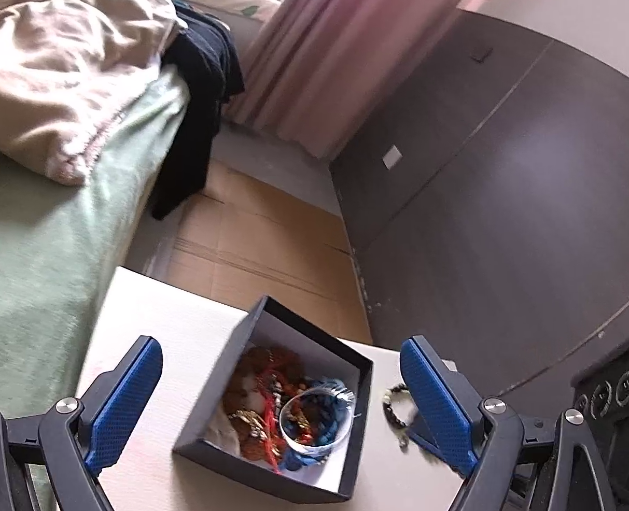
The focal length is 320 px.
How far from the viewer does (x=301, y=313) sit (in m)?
0.972

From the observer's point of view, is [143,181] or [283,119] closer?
[143,181]

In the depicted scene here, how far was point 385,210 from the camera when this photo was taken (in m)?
1.250

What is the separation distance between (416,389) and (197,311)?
0.196 metres

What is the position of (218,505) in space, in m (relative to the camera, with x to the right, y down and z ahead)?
(-0.058, 0.166, 0.156)

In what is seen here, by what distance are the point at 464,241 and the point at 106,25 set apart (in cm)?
100.5

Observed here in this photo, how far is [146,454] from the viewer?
15.2cm

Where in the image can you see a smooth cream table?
(152, 306)

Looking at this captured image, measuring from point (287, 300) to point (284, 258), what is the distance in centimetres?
16.7

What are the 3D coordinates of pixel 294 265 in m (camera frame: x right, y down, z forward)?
(-0.067, 0.035, 1.086)

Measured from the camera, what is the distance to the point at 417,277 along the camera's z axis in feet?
3.301

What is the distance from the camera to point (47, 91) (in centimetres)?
20.2

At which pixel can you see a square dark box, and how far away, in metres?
(275, 412), 0.205 metres

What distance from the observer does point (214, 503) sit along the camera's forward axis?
0.510 ft

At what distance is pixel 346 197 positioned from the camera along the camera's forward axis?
153.0 centimetres

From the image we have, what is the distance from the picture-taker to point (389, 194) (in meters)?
1.266

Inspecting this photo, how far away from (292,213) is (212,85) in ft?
2.374

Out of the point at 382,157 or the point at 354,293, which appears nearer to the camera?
the point at 354,293

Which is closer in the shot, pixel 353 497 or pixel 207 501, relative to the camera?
pixel 207 501
